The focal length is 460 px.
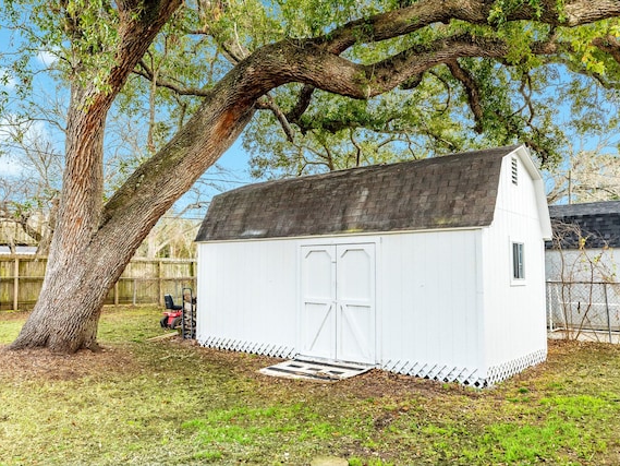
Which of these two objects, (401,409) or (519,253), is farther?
(519,253)

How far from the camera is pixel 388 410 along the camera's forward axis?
5.31 metres

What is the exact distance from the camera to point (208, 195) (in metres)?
20.1

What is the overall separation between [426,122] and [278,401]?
31.2 ft

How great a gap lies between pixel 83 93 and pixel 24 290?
10084 mm

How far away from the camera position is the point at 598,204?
517 inches

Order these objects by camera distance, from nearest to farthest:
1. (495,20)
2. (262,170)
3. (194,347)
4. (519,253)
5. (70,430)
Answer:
(70,430)
(495,20)
(519,253)
(194,347)
(262,170)

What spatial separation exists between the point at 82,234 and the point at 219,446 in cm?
483

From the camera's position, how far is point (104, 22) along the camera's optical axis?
16.7 ft

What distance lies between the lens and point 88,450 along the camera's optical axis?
3954 millimetres

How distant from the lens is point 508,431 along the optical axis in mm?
4622

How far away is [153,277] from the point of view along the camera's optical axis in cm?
1730

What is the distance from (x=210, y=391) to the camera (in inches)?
238

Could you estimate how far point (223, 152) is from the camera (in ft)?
26.1

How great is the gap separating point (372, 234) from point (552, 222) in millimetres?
7062

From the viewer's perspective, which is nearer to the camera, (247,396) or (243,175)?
(247,396)

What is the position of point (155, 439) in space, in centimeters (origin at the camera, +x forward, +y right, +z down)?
(425, -146, 194)

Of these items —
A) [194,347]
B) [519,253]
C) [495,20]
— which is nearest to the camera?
[495,20]

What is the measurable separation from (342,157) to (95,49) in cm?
1111

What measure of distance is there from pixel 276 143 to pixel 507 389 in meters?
10.7

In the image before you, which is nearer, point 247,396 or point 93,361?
point 247,396

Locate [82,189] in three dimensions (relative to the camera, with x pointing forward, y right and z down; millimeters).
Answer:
(7450, -3791, -725)

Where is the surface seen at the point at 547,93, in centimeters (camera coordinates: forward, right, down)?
(1200, 614, -361)
